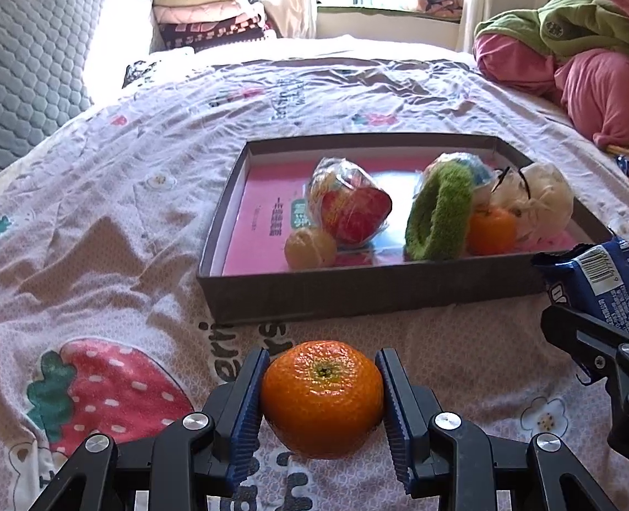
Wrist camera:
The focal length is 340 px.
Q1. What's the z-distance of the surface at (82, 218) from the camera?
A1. 27.9 cm

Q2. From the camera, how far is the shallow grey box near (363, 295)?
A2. 18.9 cm

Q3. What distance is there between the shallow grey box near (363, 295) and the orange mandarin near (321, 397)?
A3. 10.6 cm

